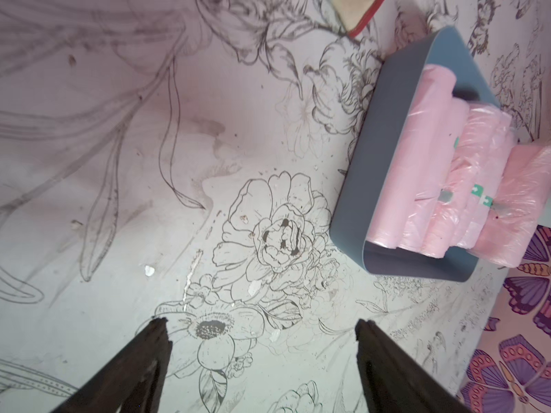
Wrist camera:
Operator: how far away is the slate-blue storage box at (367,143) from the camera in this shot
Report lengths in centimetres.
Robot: 19.7 cm
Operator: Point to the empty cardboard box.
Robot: not in view
